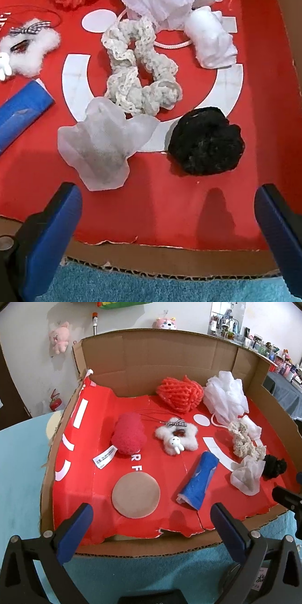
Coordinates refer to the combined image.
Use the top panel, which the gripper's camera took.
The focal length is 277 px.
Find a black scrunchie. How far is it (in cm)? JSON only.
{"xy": [207, 143], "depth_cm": 14.0}
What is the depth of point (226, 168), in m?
0.14
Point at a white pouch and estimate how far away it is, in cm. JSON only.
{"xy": [104, 143], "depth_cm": 15.5}
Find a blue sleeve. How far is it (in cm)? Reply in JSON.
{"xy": [8, 129], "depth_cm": 16.6}
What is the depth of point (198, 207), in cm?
15.5
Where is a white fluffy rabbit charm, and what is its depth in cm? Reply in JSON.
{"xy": [26, 51], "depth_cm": 19.9}
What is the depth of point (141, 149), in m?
0.17
